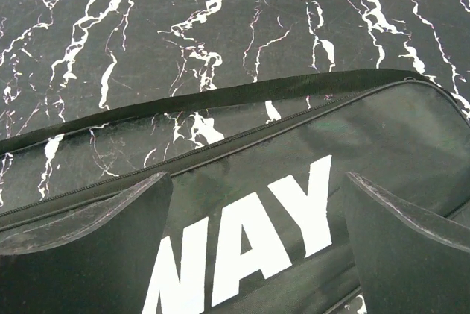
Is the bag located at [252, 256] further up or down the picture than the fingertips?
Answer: In the picture, the bag located at [252, 256] appears further down.
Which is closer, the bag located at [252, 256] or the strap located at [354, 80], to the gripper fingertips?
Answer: Go with the bag.
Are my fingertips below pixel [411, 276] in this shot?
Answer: No.
